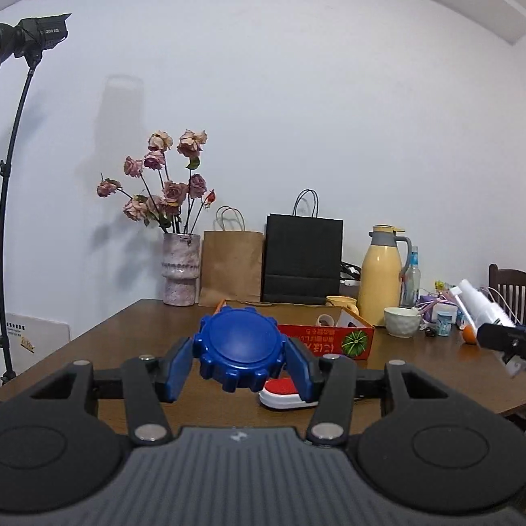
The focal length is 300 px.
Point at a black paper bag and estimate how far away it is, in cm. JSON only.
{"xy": [303, 259], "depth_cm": 96.7}
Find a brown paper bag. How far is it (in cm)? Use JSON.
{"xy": [232, 267], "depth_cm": 101.4}
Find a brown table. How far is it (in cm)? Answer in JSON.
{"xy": [113, 344], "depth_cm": 57.1}
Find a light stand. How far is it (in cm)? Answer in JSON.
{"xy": [3, 202], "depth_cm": 72.8}
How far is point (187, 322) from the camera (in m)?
0.80
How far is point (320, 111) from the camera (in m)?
1.03
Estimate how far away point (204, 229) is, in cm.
107.1
